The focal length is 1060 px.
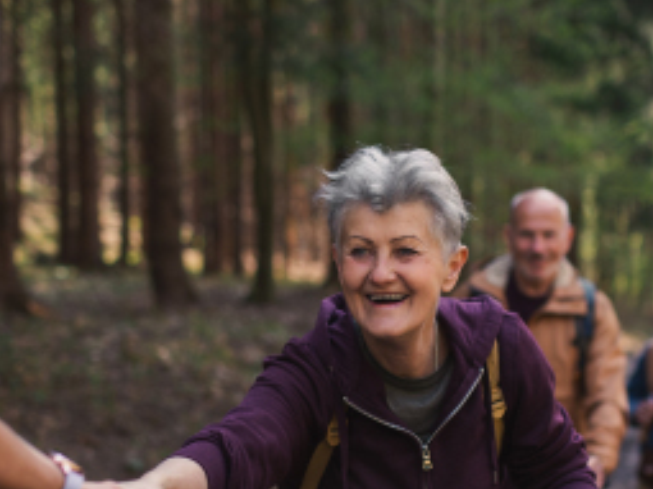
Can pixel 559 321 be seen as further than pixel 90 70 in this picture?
No

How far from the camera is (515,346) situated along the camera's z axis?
10.1 feet

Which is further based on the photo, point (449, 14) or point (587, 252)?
point (587, 252)

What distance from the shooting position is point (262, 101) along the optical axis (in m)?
16.6

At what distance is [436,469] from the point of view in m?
2.82

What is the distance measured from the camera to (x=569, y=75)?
91.2ft

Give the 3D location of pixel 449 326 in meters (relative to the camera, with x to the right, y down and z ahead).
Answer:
(0.35, 0.24, 3.03)

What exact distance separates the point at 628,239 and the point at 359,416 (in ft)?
114

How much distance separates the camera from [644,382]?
20.6 feet

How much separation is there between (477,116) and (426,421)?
1925 centimetres

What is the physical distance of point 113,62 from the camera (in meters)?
15.2

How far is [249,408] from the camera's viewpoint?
2.79 meters

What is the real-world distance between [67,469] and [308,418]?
818 mm

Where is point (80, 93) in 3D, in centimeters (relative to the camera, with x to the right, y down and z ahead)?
(-380, -232, 1666)

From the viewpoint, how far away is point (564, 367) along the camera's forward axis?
5.39 meters

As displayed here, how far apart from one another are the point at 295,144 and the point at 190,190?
15453 mm

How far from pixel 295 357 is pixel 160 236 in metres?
12.6

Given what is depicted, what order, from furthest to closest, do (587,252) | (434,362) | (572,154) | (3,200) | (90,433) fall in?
(587,252) > (572,154) > (3,200) > (90,433) > (434,362)

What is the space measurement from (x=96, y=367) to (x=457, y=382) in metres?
8.36

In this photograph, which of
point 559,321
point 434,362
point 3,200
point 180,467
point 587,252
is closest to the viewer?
point 180,467

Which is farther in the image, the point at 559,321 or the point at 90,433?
the point at 90,433

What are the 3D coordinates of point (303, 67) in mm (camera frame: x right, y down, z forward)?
(-310, -2385, 14644)

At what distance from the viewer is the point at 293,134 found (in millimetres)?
19995
